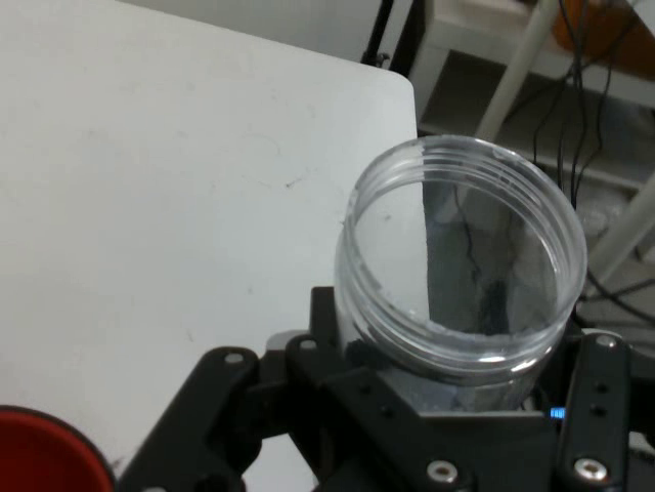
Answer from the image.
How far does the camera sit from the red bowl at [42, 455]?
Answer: 374 mm
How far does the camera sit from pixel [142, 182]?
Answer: 587 mm
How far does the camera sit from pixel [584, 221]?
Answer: 1521 mm
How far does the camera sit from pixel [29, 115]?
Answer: 608 mm
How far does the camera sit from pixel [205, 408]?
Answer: 123 mm
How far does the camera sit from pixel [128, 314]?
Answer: 493 mm
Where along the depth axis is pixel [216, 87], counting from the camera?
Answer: 709 mm
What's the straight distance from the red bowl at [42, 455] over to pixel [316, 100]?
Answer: 497 mm
